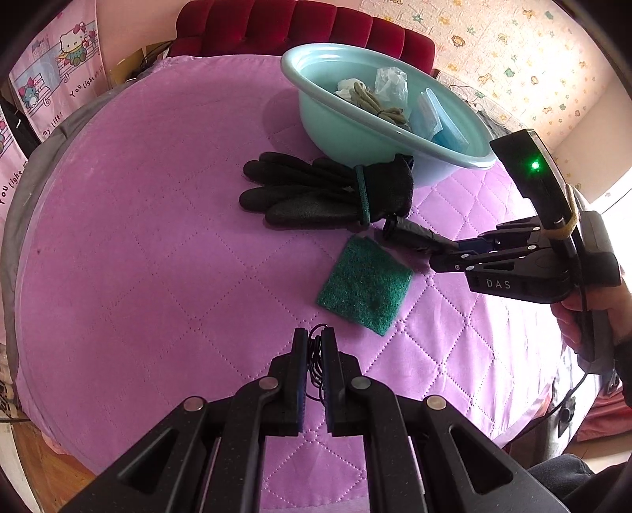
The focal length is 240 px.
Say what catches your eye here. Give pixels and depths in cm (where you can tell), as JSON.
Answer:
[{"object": "red sofa", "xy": [300, 23]}, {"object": "roll", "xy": [415, 236], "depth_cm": 19.5}, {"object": "gloves", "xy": [327, 193], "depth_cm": 19.6}]

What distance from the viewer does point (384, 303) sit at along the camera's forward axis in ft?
0.631

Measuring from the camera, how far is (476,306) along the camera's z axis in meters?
0.218

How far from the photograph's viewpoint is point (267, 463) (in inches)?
5.41

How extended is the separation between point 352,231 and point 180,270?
0.154m

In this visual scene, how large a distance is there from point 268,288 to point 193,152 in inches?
6.87

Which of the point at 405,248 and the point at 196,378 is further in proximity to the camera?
the point at 405,248

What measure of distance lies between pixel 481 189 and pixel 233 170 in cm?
35.8

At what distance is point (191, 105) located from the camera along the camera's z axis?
0.799 ft

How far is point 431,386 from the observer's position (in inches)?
7.18

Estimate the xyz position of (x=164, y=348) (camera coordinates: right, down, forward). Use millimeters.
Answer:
(-111, 56, 152)

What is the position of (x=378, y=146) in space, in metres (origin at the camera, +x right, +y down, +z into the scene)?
(0.057, -0.108, 0.181)

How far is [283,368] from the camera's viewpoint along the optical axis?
85 mm

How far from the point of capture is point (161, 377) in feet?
0.473

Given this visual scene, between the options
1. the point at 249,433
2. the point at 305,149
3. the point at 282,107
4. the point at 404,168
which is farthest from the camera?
the point at 282,107

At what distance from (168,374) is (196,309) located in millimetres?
55

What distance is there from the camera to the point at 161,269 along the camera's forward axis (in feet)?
0.562
